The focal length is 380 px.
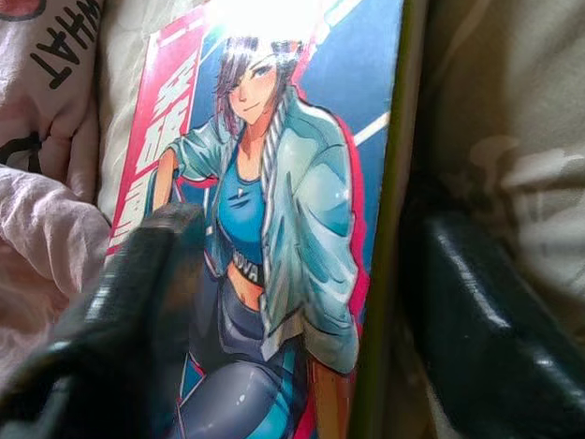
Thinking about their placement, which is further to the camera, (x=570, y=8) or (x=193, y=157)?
(x=193, y=157)

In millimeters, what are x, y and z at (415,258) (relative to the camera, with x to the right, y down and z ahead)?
(24, 8, 75)

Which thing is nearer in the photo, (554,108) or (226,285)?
(554,108)

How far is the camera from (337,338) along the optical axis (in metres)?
0.078

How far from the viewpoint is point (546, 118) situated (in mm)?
72

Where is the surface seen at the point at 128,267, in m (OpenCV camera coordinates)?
(-0.028, 0.008, 0.065)

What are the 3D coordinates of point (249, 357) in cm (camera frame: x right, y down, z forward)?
(-1.2, 3.8, 10.5)

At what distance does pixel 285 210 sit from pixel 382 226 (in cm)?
3.3

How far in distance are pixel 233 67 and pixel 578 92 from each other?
0.339 feet

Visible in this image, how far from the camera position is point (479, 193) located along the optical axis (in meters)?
0.078

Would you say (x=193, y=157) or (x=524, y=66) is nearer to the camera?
(x=524, y=66)

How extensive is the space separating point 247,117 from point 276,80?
16mm

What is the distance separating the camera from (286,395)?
9.1 centimetres

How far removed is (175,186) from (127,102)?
0.347ft

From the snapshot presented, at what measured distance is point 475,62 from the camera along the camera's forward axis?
8.0 centimetres

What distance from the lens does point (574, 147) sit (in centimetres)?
6.8

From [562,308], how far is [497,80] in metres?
0.047

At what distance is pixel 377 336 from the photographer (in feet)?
0.243

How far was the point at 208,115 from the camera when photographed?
14.0cm

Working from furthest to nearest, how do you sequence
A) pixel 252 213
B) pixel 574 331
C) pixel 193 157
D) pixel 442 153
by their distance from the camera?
pixel 193 157 → pixel 252 213 → pixel 442 153 → pixel 574 331

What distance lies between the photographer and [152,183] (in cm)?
16.3

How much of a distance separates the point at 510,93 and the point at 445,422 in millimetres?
67

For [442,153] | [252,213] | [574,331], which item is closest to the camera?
[574,331]
